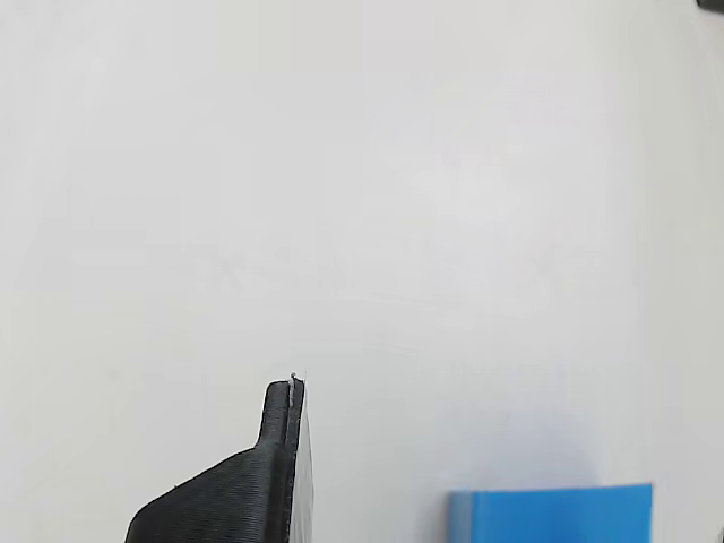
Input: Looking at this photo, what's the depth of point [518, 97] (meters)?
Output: 0.278 m
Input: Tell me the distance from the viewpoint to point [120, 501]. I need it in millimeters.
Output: 231 mm
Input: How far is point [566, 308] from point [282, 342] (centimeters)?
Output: 9.4 cm
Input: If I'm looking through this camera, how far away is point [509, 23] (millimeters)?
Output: 289 mm
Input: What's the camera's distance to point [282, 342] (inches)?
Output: 9.8 in
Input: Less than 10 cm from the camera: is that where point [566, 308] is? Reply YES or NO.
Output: NO
